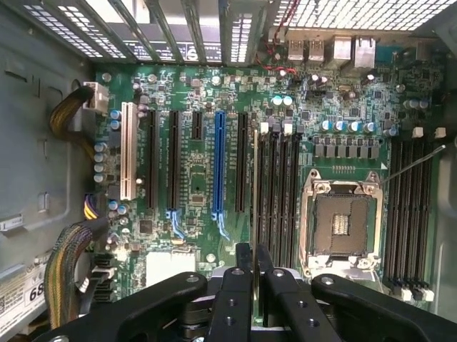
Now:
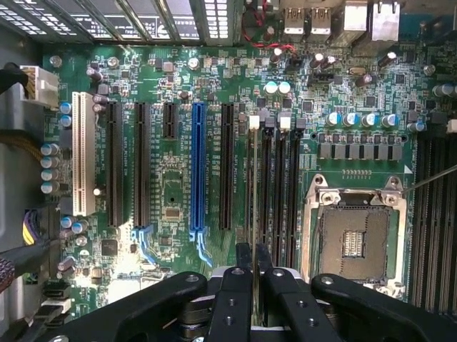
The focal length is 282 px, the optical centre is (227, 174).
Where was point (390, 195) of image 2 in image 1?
[370, 186]
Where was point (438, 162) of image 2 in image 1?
[407, 160]
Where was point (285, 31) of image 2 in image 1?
[289, 57]
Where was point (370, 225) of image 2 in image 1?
[354, 210]
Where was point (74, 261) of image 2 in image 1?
[117, 237]
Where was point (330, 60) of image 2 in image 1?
[323, 80]
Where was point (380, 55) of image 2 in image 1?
[363, 76]
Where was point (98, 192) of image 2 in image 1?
[140, 181]
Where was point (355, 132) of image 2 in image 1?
[343, 136]
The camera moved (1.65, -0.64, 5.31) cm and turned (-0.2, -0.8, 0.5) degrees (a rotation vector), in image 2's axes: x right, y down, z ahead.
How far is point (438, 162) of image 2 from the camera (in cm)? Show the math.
Match in image 1: (407, 160)
Lens distortion: small
Without the rotation = (407, 160) rotated by (0.2, 0.8, -0.5) degrees = (412, 157)
Disparity in x = 412 - 438 = -26 px
Pixels from centre = 412 - 227 = 185 px
Depth = (focal length * move right - pixels from centre * move ahead) / disparity = (282 * 1.65 - 185 * 5.31) / (-26) = (465.3 - 982.35) / (-26) = -517.05 / (-26) = 19.9 cm
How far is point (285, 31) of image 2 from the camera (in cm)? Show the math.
Match in image 1: (289, 57)
Lens distortion: small
Without the rotation = (289, 57) rotated by (0.2, 0.8, -0.5) degrees = (292, 55)
Disparity in y = 55 - 31 = 24 px
Pixels from centre = 55 - 174 = -119 px
Depth = (focal length * move down - pixels from centre * move ahead) / disparity = (282 * (-0.64) - (-119) * 5.31) / 24 = (-180.48 - (-631.89)) / 24 = 451.41 / 24 = 18.8 cm
